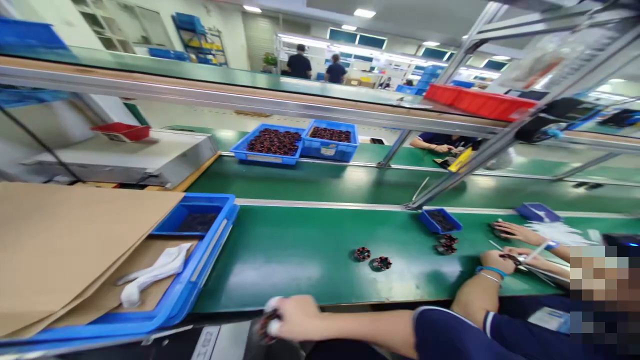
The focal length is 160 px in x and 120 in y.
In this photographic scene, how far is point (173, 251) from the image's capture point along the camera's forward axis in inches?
15.80

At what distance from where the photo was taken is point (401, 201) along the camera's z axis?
2.881ft

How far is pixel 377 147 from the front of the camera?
1607mm

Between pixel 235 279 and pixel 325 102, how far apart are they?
655 millimetres

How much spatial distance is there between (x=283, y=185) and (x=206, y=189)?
0.33m

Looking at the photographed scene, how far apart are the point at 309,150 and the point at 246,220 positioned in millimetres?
655

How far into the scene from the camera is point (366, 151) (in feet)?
5.23

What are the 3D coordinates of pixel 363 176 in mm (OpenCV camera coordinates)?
(241, -57, 937)

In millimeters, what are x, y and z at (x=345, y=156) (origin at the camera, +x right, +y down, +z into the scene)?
(144, -227, 1020)

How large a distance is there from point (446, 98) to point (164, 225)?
1036mm

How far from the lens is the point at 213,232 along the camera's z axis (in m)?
0.41

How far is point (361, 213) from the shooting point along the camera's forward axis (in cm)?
68.4

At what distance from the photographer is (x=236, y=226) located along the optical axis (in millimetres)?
561

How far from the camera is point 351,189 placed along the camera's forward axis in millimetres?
874

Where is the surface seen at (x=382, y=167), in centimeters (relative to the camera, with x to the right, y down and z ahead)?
(40.0, -14.6, 106.1)

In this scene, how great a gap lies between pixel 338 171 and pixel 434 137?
3.605ft

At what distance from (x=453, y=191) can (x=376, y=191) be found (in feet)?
2.39

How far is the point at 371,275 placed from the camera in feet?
1.70
